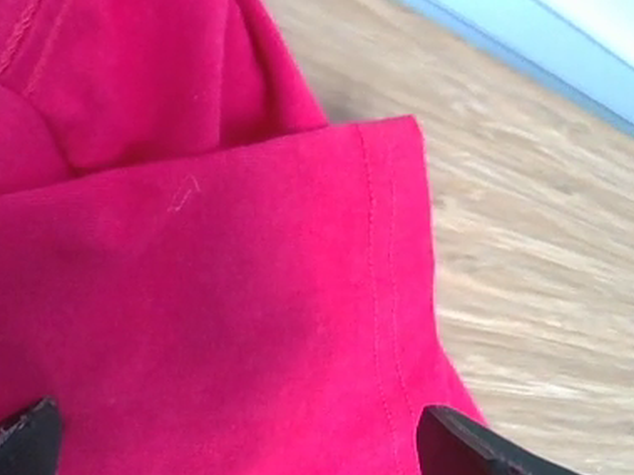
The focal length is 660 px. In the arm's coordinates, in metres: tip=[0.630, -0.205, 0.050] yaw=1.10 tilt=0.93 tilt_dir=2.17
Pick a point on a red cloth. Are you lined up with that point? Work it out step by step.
Red cloth: pixel (97, 203)
Spot straight below the gripper: (216, 402)
Offset right in the picture ≈ -0.029 m
Offset up in the picture ≈ 0.046 m
Picture right, in the arm's axes = (cos(yaw), sin(yaw)) = (cos(1.10), sin(1.10)) = (0.454, 0.891)
Picture up, in the arm's axes = (-sin(yaw), cos(yaw)) = (-0.891, 0.454)
Move = offset right × picture right + offset up × picture up = -0.029 × (0.454, 0.891) + 0.046 × (-0.891, 0.454) = (-0.054, -0.005) m
Goal = tip + move = (0.630, -0.205) + (-0.054, -0.005) = (0.576, -0.210) m
Distance to move = √((-0.054)² + (-0.005)²) = 0.054 m
Lined up (within 0.02 m)? 0.054 ≥ 0.02, so no
